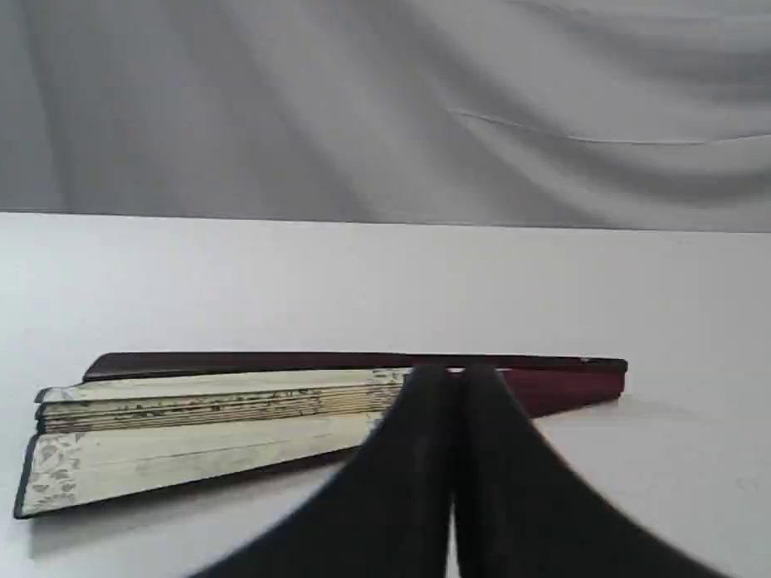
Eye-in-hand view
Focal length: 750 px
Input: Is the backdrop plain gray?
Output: Yes, the backdrop is a plain gray cloth-like surface.
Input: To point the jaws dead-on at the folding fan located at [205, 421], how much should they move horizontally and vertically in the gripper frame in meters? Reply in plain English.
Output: To center the folding fan located at [205, 421] on the tool axis, the gripper moves 0.139 metres left and 0.176 metres down.
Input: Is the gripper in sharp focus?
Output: No, the gripper is dark and blurry.
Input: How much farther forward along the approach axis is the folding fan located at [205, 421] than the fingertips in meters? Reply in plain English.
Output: The gripper's remaining advance to be level with the folding fan located at [205, 421] is 0.268 metres.
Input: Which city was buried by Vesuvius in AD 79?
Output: Pompeii
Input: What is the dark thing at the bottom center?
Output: It looks like the robot's or hand-held gripper.
